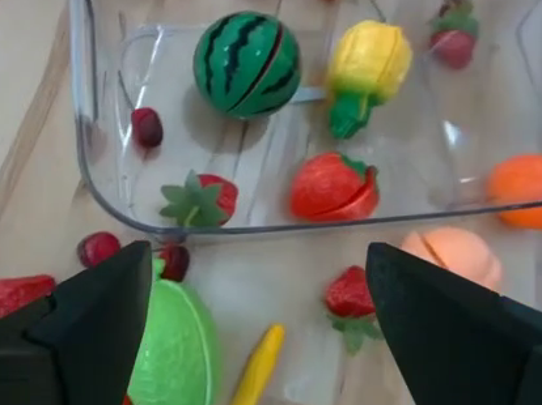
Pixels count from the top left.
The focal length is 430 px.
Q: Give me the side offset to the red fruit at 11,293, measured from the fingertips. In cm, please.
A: 11.2 centimeters left, approximately.
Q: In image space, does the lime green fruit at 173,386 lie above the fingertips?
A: No.
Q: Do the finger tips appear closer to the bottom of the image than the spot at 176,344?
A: No.
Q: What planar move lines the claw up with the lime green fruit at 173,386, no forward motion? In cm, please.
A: Go 3.2 centimeters left and 9.5 centimeters down.
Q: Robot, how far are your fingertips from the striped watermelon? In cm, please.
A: roughly 14.3 centimeters
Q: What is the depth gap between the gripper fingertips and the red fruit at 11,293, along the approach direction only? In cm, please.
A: I'd say 7.5 centimeters.
